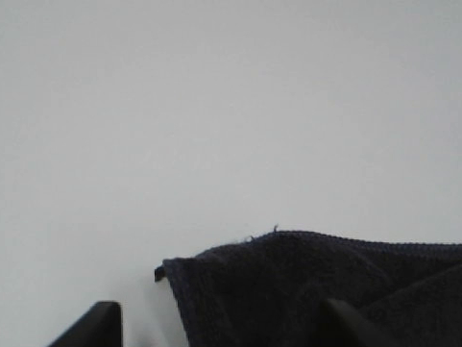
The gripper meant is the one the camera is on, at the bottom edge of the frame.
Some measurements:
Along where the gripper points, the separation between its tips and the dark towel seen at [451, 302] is 53 mm.
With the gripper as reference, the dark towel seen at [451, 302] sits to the right.
